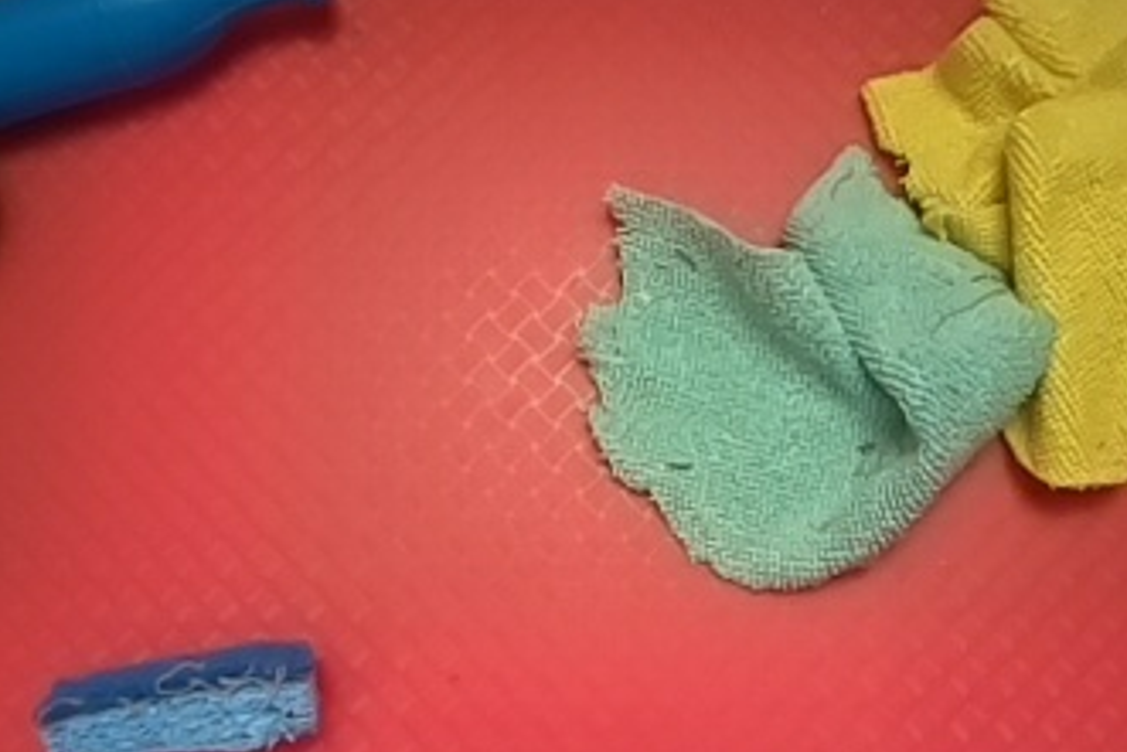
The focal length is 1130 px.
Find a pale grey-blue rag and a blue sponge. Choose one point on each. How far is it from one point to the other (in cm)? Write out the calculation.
Pale grey-blue rag: at (808, 389), depth ≈ 28.0 cm
Blue sponge: at (178, 709), depth ≈ 26.1 cm
Gap in the image plane ≈ 16.9 cm
Depth gap = 28.0 - 26.1 = 1.9 cm
Straight-line distance = √(gap in the image plane² + depth gap²) = √(16.9² + 1.9²) = 17.0 cm
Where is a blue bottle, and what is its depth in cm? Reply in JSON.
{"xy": [93, 32], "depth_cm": 28.4}
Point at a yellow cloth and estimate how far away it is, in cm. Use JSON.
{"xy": [1087, 188], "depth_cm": 25.7}
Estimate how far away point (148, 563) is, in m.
0.29
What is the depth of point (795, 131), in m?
0.30
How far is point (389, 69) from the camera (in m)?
0.30
